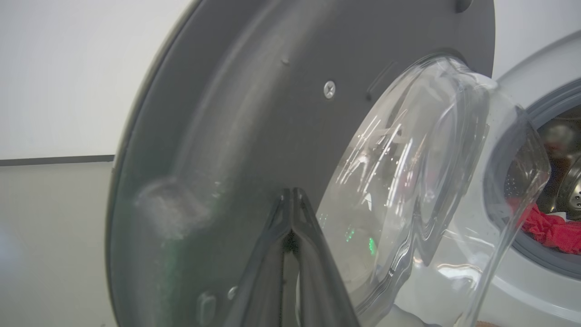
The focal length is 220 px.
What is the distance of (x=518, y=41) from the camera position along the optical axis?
0.291 m

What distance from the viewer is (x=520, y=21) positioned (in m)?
0.281

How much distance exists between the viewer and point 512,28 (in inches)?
11.39

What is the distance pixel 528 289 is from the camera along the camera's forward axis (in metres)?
0.399

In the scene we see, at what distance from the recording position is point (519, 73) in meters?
0.305

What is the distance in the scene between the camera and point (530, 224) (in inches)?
15.75

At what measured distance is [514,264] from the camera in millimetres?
403

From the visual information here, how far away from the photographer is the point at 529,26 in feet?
0.913
